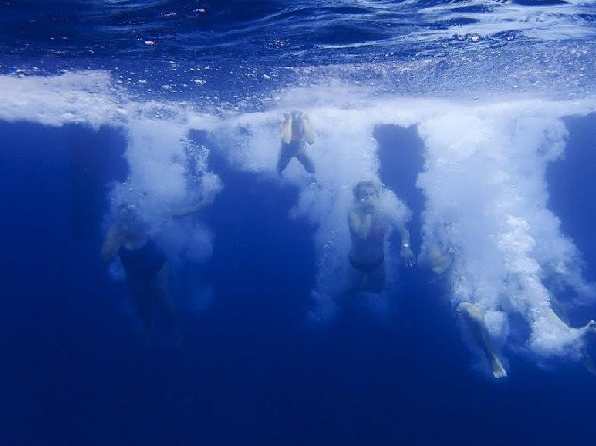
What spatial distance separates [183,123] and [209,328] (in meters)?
11.2

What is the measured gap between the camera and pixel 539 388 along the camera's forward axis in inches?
691

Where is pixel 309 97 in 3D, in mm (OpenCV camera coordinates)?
(457, -4855, 16853)

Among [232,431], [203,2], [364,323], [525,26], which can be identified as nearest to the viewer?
[203,2]

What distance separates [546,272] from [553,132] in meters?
9.86

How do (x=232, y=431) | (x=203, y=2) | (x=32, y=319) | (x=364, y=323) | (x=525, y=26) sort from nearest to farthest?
(x=203, y=2), (x=525, y=26), (x=232, y=431), (x=364, y=323), (x=32, y=319)

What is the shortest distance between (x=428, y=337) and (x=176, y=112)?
16281 millimetres

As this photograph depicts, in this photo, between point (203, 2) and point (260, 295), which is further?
point (260, 295)

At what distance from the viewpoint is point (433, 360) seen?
1965cm

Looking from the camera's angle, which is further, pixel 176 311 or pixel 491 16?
pixel 176 311

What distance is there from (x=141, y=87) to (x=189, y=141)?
15.1m

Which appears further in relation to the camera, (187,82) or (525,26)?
(187,82)

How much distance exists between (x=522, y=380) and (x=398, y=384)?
5326 millimetres

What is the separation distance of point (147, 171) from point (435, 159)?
2293 cm

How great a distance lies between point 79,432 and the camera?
64.5 feet

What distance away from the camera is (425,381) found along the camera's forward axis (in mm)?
18597

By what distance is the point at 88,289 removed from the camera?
3363 centimetres

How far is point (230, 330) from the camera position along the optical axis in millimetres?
23710

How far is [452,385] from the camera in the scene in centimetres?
1819

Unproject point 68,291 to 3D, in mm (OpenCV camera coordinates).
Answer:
(-16321, 4929, 32333)

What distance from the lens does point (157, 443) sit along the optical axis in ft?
59.6

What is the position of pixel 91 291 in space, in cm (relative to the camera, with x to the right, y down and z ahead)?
(-1508, 505, 3305)

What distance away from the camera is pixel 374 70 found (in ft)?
42.6
